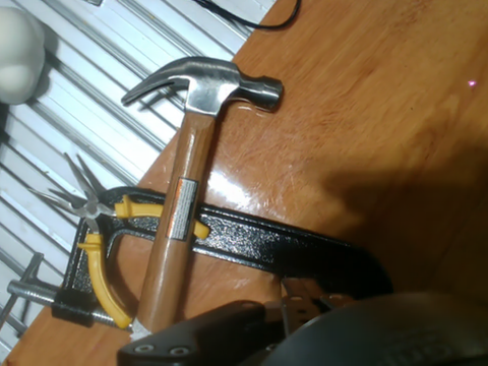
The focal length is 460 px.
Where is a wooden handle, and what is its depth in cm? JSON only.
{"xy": [170, 250], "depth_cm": 39.5}
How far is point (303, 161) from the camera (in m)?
0.431
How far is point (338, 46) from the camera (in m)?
0.428
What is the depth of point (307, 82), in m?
0.431
